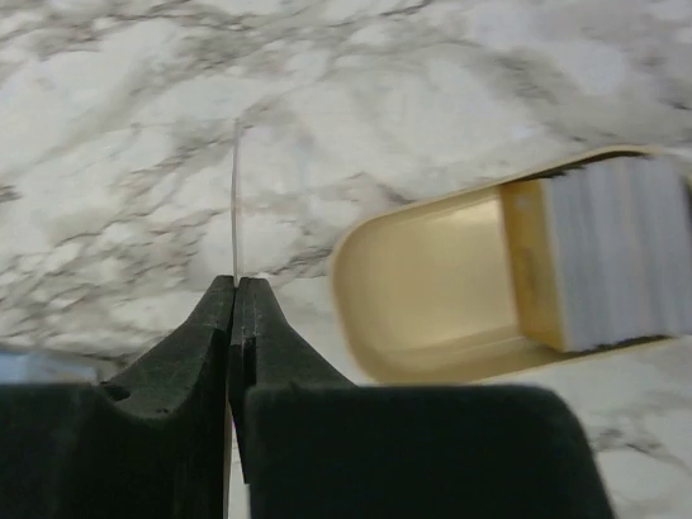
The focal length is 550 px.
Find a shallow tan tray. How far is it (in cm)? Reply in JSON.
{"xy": [416, 290], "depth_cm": 33.3}
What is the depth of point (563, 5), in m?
0.32
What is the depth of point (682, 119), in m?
0.30
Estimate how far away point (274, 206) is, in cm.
35.5
